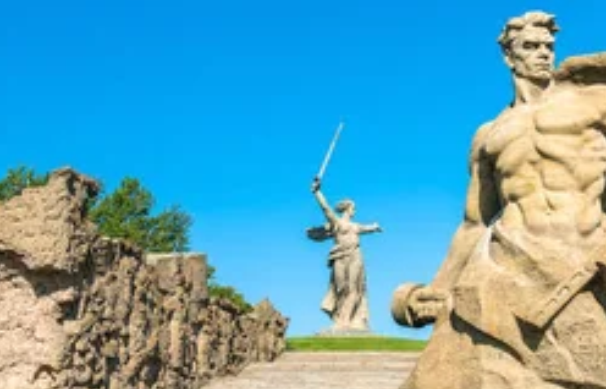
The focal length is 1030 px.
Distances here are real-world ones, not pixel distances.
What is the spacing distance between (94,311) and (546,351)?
22.2 metres

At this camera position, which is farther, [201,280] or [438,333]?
[201,280]

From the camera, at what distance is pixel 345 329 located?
49.0 metres

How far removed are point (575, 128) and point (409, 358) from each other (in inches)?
1161

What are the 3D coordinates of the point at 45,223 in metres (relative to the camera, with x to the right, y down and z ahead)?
(-7.02, 0.84, 29.15)

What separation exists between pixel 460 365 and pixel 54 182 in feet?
67.0

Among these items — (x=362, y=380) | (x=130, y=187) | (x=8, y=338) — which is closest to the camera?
(x=8, y=338)

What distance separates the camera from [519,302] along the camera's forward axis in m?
10.9

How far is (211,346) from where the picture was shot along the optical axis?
4102 centimetres

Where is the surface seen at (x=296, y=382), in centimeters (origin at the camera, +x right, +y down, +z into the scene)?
(-21, 691, 3766)

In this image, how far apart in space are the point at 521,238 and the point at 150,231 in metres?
58.4

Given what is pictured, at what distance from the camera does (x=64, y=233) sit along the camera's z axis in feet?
95.7

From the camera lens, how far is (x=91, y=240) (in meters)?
31.0

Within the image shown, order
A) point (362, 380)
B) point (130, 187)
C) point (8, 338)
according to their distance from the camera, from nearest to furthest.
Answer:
point (8, 338), point (362, 380), point (130, 187)

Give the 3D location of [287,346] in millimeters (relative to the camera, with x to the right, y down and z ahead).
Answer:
(-739, 7319, 49682)

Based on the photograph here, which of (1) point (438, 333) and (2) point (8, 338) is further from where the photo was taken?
(2) point (8, 338)

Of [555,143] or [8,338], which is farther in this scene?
[8,338]

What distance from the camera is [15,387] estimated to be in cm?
2910

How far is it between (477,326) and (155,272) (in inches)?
1048

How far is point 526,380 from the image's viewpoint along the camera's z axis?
36.0ft

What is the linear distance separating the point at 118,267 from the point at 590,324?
23.9 metres

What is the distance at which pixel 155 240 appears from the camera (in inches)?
2693

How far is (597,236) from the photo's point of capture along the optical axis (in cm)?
1122
